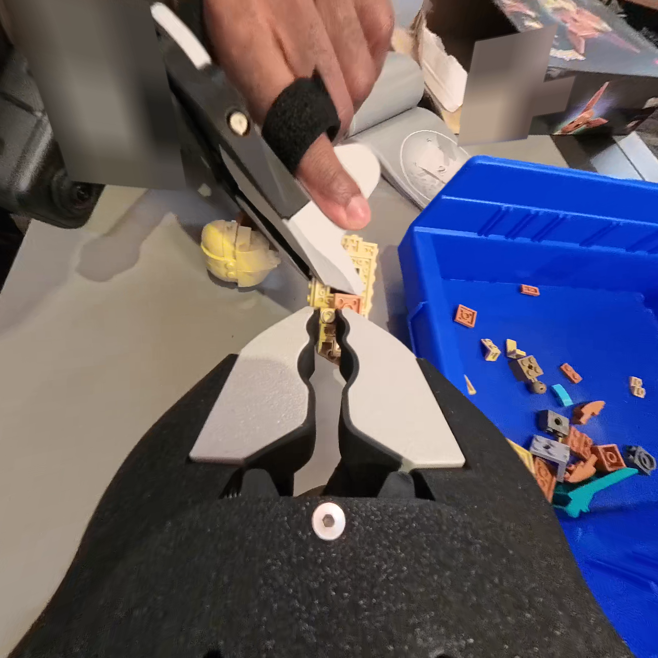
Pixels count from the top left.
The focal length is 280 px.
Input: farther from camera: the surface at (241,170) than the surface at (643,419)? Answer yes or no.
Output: no
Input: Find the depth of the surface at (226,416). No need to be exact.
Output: approx. 7 cm
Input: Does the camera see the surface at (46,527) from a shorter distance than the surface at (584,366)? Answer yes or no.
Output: yes
